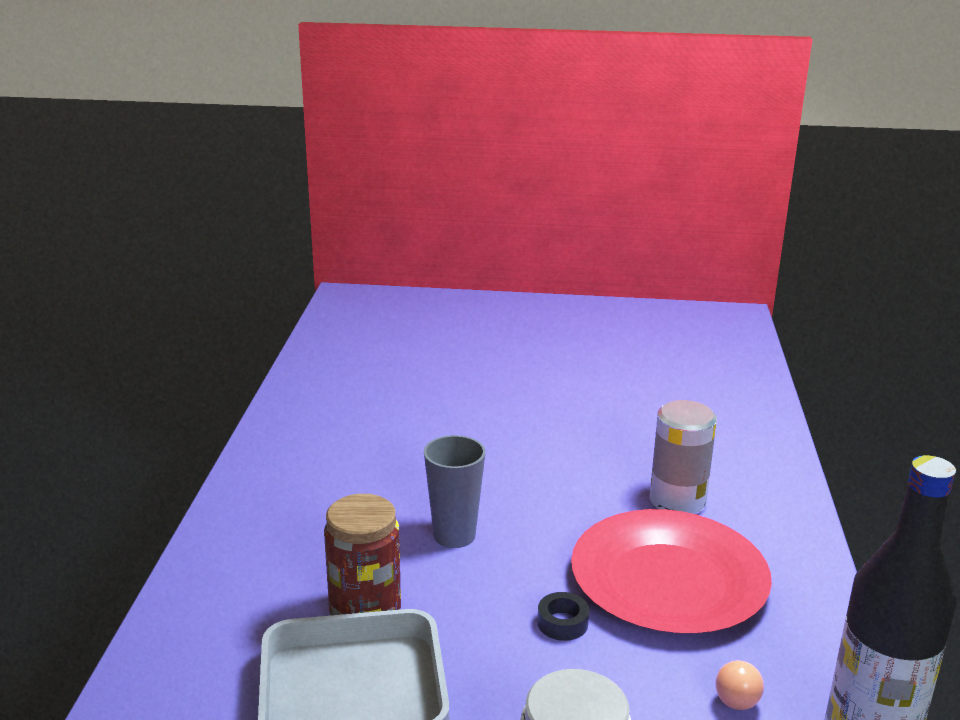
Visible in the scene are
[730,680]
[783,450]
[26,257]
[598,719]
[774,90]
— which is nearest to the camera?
[598,719]

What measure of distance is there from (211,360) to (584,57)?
1.689m

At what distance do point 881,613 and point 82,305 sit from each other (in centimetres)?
293.8

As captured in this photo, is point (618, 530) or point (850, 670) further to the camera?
point (618, 530)

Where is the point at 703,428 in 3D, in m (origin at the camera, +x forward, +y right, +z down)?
(1.201, 0.247, 0.076)

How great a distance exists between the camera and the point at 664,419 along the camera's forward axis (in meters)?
1.215

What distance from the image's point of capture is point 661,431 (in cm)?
122.1

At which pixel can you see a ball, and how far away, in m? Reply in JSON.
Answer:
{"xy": [739, 685], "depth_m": 0.966}

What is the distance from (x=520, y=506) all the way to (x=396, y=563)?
24.8 centimetres

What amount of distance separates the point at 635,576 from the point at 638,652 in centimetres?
11.2

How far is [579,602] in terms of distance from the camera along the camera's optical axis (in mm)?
1090

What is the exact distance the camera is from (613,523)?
1.214 meters

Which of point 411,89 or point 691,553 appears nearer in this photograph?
point 691,553

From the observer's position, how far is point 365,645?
1054 mm

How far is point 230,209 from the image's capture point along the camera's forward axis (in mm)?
4112

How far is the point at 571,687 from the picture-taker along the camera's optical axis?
33.89 inches

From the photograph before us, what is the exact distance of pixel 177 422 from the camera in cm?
269.9

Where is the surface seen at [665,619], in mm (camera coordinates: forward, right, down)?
(1082, 184, 258)
